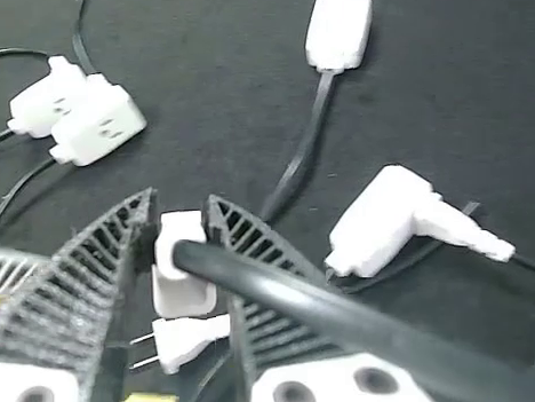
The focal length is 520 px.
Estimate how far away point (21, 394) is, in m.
0.070
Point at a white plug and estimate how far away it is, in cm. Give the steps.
Pixel: (338, 26)
Endpoints: (308, 29), (367, 35)
Size in the image = √((367 − 308)² + (35 − 29)²) = 59 px
Actual size ≈ 3.6 cm
Depth = focal length × actual size / size in the image = 520 × 3.6 / 59 = 31.7 cm
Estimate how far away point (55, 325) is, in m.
0.085
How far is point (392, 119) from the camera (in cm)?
29.1
